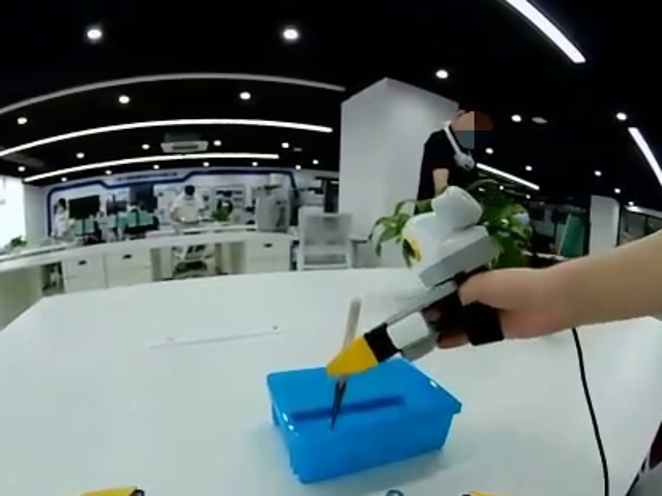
From the loose washer at (x=397, y=495) to the spot at (x=137, y=264) it is 2.62 m.
The distance between the camera and the loose washer at (x=397, y=495) comes out to 0.22 m.
When the spot at (x=486, y=218) and the spot at (x=543, y=449) are compared by distance to the camera, the closer is the spot at (x=543, y=449).
The spot at (x=319, y=251) is at a depth of 3.02 m.
